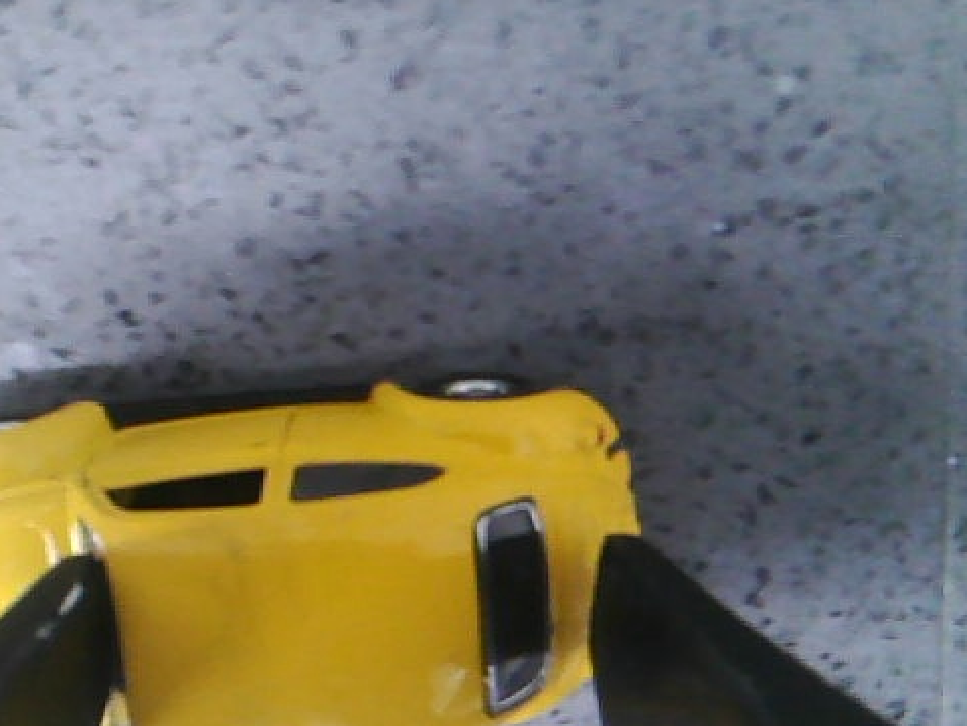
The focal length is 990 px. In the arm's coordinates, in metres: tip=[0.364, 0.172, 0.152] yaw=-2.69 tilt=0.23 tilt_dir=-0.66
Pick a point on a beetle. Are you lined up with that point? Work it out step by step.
Beetle: pixel (314, 638)
Where the gripper would land: (371, 622)
Error right in the picture: about -0.005 m
Error up in the picture: about 0.001 m
Picture right, in the arm's axes = (cos(yaw), sin(yaw)) = (cos(-2.69), sin(-2.69)) = (-0.900, -0.436)
Picture up, in the arm's axes = (-sin(yaw), cos(yaw)) = (0.436, -0.900)
Move = error right * picture right + error up * picture up = -0.005 * (-0.900, -0.436) + 0.001 * (0.436, -0.900) = (0.005, 0.001) m
Target = tip + move = (0.364, 0.172) + (0.005, 0.001) = (0.369, 0.173) m
Distance to move = sqrt(0.005^2 + 0.001^2) = 0.005 m
Lined up (within 0.02 m)? 0.005 < 0.02, so yes
